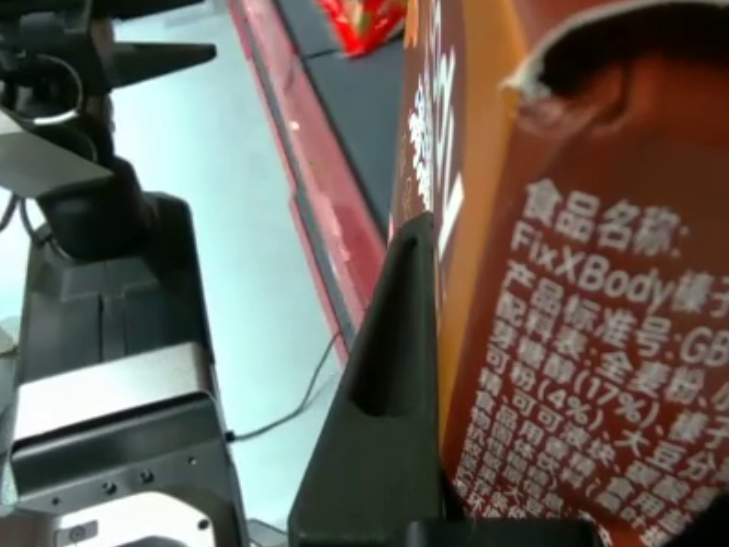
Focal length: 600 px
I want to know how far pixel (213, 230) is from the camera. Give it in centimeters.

179 cm

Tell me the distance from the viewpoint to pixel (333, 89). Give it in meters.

0.51 m

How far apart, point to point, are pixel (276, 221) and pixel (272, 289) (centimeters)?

25 cm

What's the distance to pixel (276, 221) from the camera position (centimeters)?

175 cm

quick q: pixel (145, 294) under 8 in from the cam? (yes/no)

No

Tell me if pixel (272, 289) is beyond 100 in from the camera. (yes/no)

No

